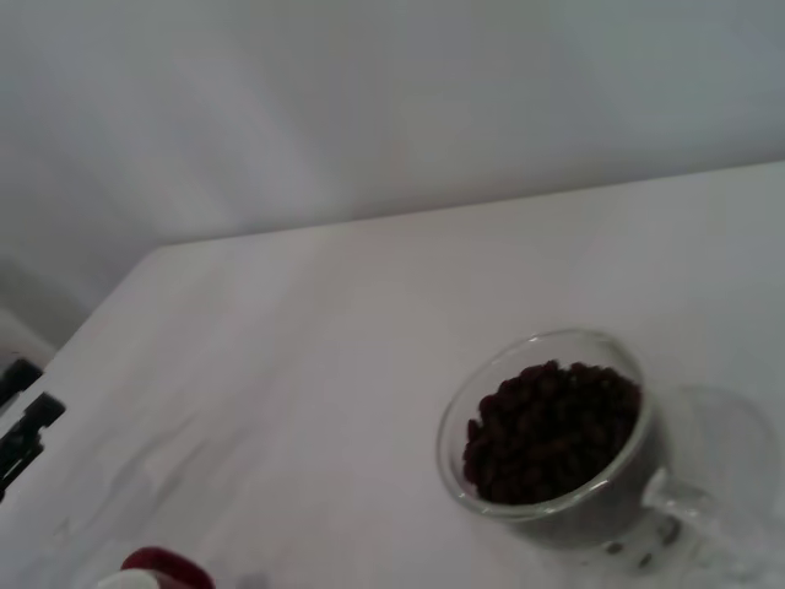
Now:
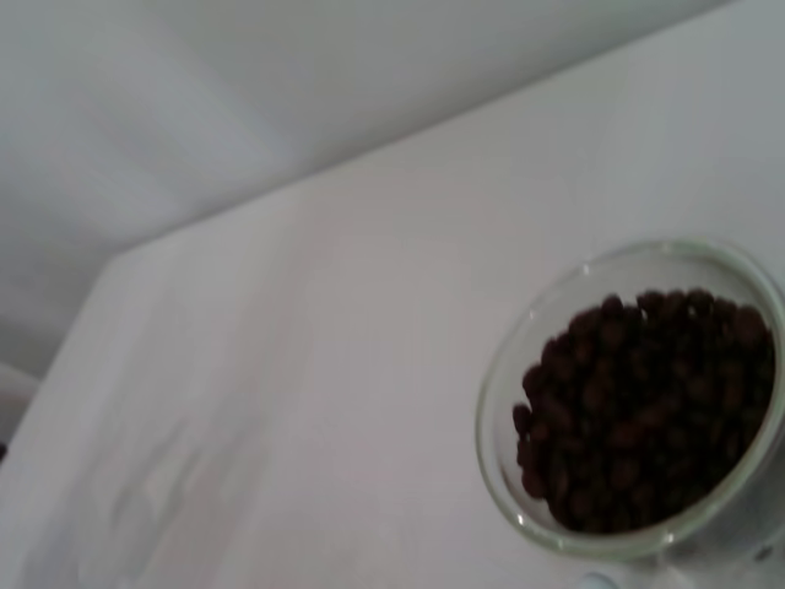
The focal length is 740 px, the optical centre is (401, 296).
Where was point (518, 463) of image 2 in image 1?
[463, 458]
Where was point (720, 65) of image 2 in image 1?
[688, 209]
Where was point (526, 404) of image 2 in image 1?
[478, 421]
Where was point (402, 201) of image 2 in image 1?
[422, 257]
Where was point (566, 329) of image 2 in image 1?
[518, 375]
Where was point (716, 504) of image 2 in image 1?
[580, 497]
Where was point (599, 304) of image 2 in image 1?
[543, 364]
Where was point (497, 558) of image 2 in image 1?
[435, 546]
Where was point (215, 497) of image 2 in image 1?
[214, 467]
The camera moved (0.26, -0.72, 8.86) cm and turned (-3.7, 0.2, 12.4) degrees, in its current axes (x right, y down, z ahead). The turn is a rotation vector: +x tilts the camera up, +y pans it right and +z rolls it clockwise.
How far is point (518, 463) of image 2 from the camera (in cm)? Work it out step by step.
In image 1: (463, 458)
Lens distortion: small
Without the rotation = (463, 458) rotated by (3.7, -0.2, -12.4) degrees = (488, 392)
Shift in y = 392 - 463 = -71 px
Pixels from centre = 392 - 296 = 96 px
Depth = (focal length * move down - pixels from centre * move ahead) / shift = (740 * (-0.72) - 96 * 8.86) / (-71) = (-532.8 - 850.56) / (-71) = -1383.36 / (-71) = 19.5 cm
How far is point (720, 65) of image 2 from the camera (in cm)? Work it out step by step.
In image 1: (688, 209)
Lens distortion: small
Without the rotation = (688, 209) rotated by (3.7, -0.2, -12.4) degrees = (658, 100)
Shift in x = 658 - 720 = -62 px
Pixels from centre = 658 - 401 = 257 px
Depth = (focal length * move right - pixels from centre * move ahead) / shift = (740 * 0.26 - 257 * 8.86) / (-62) = (192.4 - 2277.02) / (-62) = -2084.62 / (-62) = 33.6 cm
